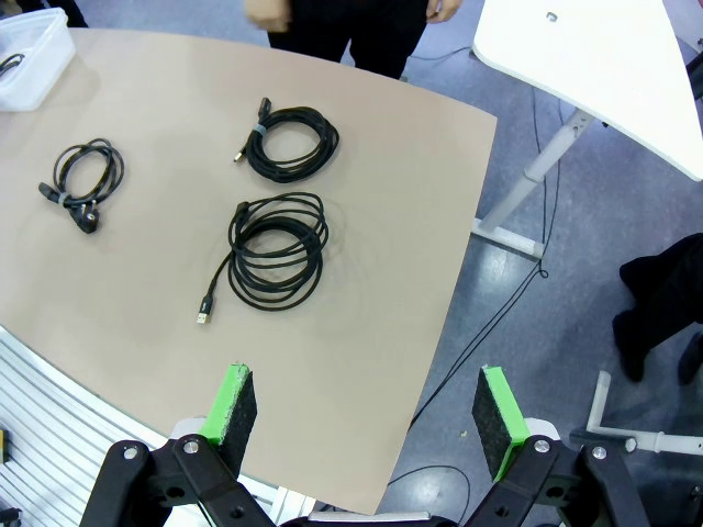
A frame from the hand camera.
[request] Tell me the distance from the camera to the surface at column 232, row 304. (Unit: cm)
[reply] 47.8
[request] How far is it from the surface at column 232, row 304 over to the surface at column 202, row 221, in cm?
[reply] 12.4
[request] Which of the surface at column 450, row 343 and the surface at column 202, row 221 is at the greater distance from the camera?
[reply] surface at column 450, row 343
